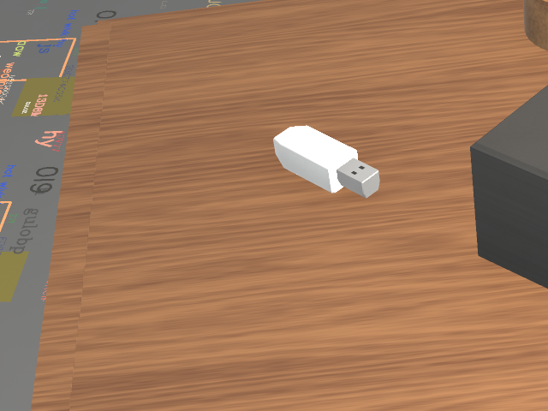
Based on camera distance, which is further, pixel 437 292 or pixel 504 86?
pixel 504 86

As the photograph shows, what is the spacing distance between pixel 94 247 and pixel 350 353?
10.3 centimetres

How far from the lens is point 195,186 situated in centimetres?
56.5

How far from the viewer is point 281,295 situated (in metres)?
0.52

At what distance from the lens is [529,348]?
1.585 feet

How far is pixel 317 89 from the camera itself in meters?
0.60

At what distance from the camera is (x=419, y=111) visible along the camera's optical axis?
582 millimetres

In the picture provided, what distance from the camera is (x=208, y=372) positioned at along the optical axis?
493mm

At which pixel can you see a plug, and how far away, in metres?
(324, 161), 0.548 metres

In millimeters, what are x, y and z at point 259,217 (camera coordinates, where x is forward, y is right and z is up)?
(547, -5, -4)

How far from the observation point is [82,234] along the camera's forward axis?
0.55 m

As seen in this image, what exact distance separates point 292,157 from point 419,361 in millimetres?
102

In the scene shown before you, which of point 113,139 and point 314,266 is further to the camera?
point 113,139

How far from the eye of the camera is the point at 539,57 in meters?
0.60

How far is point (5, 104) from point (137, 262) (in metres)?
0.59

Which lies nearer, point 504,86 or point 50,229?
point 504,86

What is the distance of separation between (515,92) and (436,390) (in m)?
0.15

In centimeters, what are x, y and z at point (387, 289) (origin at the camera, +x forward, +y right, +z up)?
(51.1, 3.5, -2.6)
